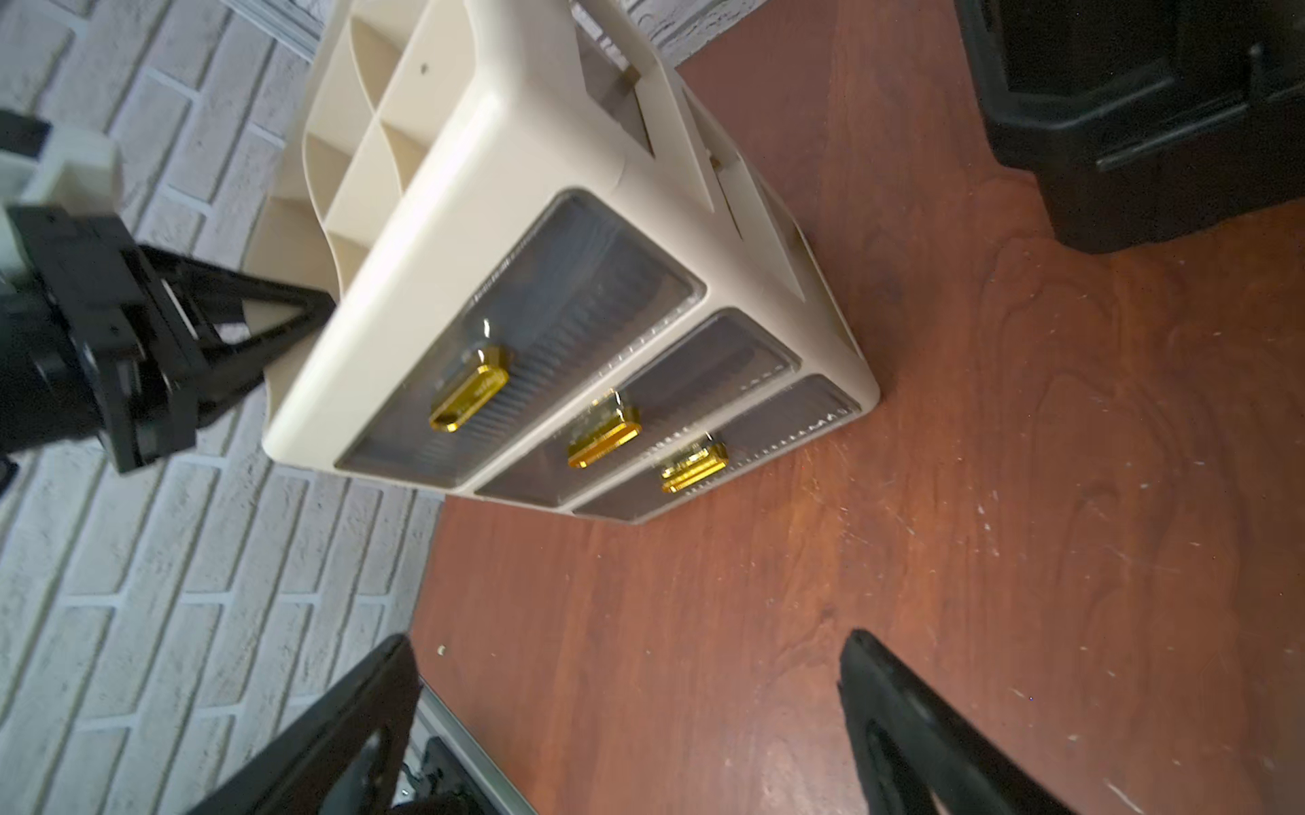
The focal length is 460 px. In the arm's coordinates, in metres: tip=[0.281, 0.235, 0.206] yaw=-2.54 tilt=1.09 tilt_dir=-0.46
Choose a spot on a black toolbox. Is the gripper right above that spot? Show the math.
Black toolbox: pixel (1144, 100)
Spot straight below the gripper: (908, 644)
Gap right in the picture ≈ 0.121 m
Gap up in the picture ≈ 0.137 m
Picture right, in the arm's axes = (cos(yaw), sin(yaw)) = (cos(-2.54), sin(-2.54)) = (-0.824, -0.566)
Picture up, in the arm's axes = (-sin(yaw), cos(yaw)) = (0.566, -0.824)
Move = gap right · picture right + gap up · picture up = 0.121 · (-0.824, -0.566) + 0.137 · (0.566, -0.824) = (-0.022, -0.181) m
Target = tip + move = (0.281, 0.235) + (-0.022, -0.181) = (0.259, 0.054) m
Distance to move = √((-0.022)² + (-0.181)²) = 0.182 m
Lined up (within 0.02 m)? 0.182 ≥ 0.02, so no
